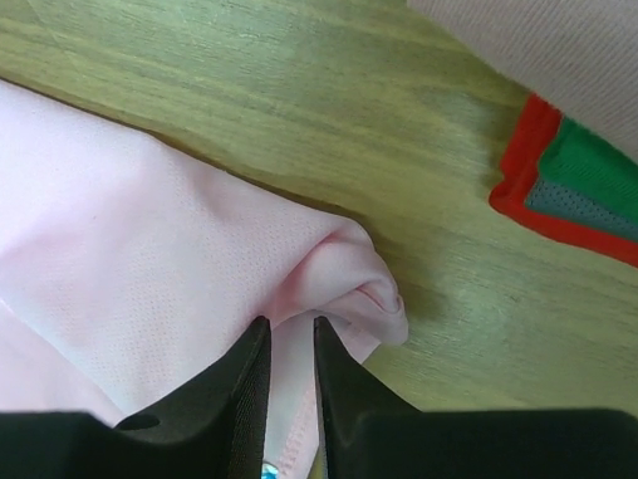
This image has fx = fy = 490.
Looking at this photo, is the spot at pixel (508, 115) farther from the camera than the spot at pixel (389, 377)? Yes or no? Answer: no
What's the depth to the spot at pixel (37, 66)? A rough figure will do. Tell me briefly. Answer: Looks like 16 cm.
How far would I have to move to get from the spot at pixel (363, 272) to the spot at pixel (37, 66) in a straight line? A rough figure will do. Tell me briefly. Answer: The distance is about 12 cm.
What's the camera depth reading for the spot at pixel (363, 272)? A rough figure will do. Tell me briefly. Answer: It's 15 cm away.
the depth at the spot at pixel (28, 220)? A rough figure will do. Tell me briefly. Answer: About 17 cm.
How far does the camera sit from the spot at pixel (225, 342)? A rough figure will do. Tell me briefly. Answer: Around 16 cm.
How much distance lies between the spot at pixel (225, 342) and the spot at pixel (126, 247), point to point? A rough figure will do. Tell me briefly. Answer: 5 cm
